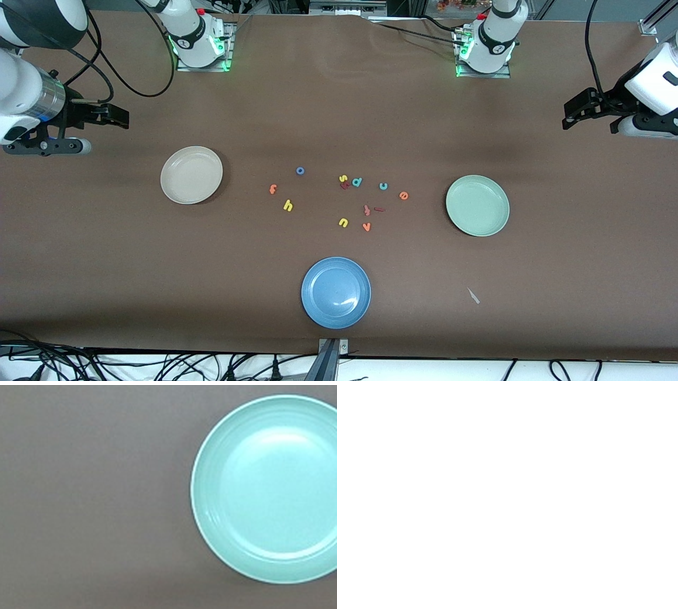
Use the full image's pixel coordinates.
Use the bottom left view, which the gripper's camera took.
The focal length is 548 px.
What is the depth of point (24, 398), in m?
0.58
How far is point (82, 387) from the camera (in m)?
0.57
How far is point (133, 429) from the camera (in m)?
0.58
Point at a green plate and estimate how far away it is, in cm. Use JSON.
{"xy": [285, 489], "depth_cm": 59.1}
